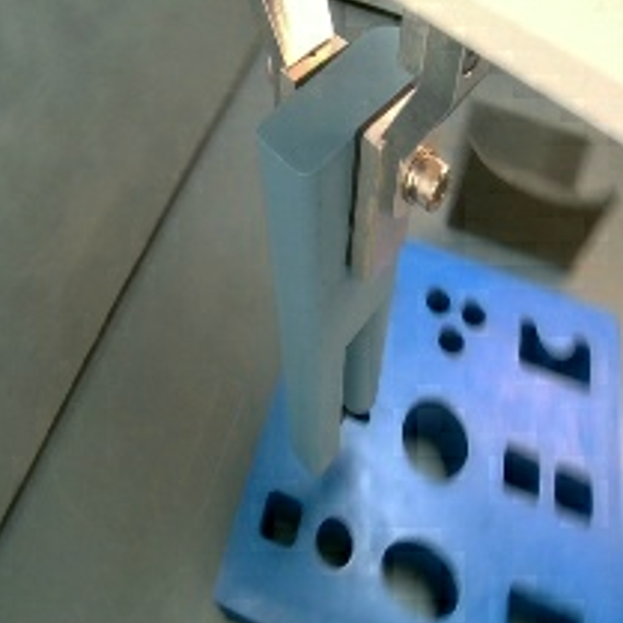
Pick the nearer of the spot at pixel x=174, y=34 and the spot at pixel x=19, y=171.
The spot at pixel x=19, y=171.
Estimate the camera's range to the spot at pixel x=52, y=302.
34.1 cm.
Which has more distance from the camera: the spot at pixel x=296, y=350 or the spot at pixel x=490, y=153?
The spot at pixel x=490, y=153.
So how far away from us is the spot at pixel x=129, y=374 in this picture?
36.3 cm.
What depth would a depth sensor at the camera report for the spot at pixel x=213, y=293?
39.7 cm.
